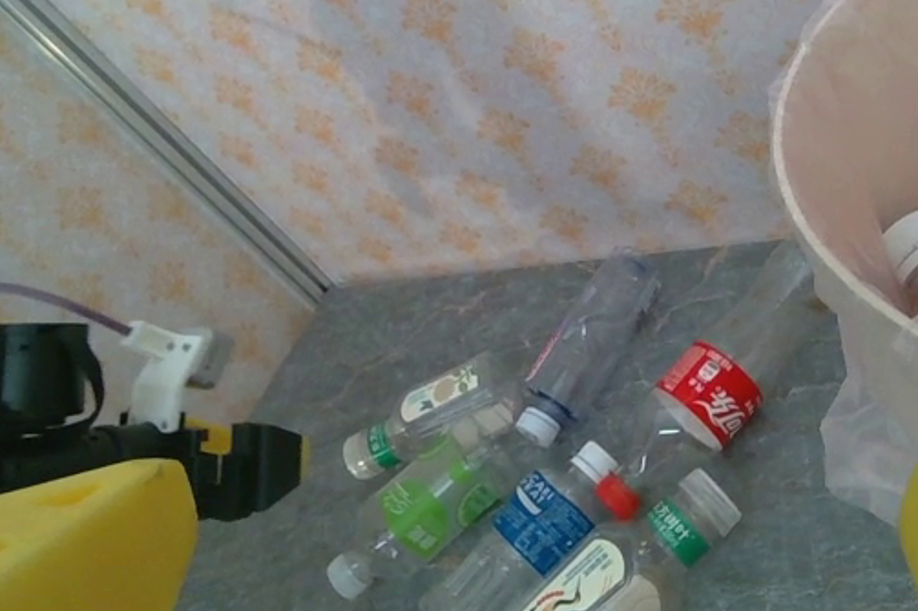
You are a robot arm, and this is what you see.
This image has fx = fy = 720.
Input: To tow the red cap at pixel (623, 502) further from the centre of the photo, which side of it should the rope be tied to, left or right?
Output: right
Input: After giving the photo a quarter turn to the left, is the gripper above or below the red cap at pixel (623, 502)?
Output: below
